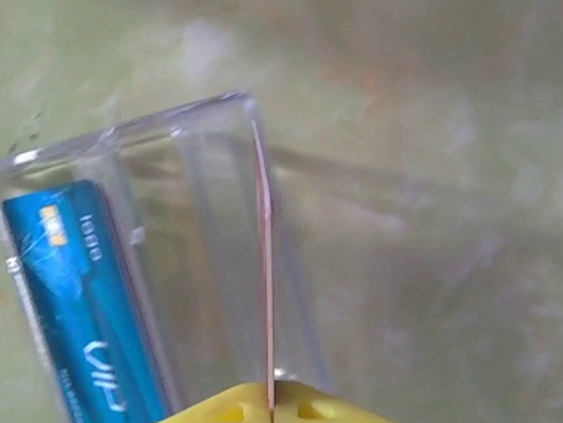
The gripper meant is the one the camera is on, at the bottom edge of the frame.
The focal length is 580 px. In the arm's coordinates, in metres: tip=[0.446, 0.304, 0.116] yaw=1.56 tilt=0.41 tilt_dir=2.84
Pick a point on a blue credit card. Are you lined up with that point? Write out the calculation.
Blue credit card: at (114, 413)
Spot straight below the gripper: (232, 287)
Error right in the picture ≈ -0.035 m
Error up in the picture ≈ -0.027 m
Picture right, in the arm's axes = (cos(yaw), sin(yaw)) = (cos(1.56), sin(1.56)) = (0.011, 1.000)
Picture up, in the arm's axes = (-sin(yaw), cos(yaw)) = (-1.000, 0.011)
Move = error right × picture right + error up × picture up = -0.035 × (0.011, 1.000) + (-0.027) × (-1.000, 0.011) = (0.027, -0.035) m
Target = tip + move = (0.446, 0.304) + (0.027, -0.035) = (0.473, 0.269) m
Length of the move = √(0.027² + (-0.035)²) = 0.044 m
Lined up (within 0.02 m)? 0.044 ≥ 0.02, so no
